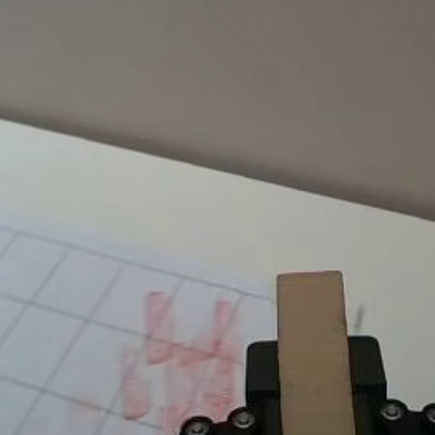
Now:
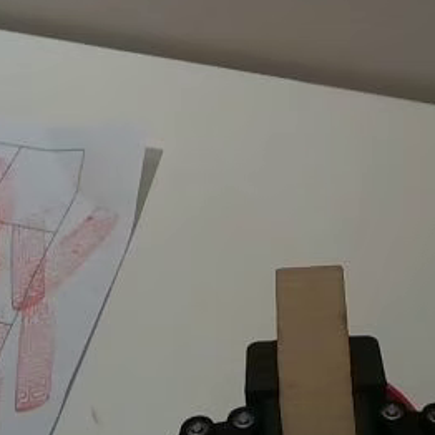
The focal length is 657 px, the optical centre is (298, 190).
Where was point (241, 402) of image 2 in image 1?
out of view
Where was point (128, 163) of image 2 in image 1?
hidden
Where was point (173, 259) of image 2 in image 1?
hidden
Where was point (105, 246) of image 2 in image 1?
hidden
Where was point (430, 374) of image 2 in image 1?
out of view
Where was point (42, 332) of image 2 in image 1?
out of view
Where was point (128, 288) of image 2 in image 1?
hidden
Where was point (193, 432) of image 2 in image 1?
on the gripper
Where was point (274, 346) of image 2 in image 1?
on the gripper
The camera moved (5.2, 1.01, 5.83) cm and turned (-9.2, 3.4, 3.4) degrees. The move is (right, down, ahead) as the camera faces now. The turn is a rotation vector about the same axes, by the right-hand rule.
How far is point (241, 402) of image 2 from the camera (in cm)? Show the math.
Match in image 1: out of view, so can't triangulate
Depth by eye: about 21.7 cm
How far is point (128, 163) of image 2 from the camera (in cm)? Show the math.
Match in image 1: hidden, so can't triangulate
Depth by eye: about 26.4 cm
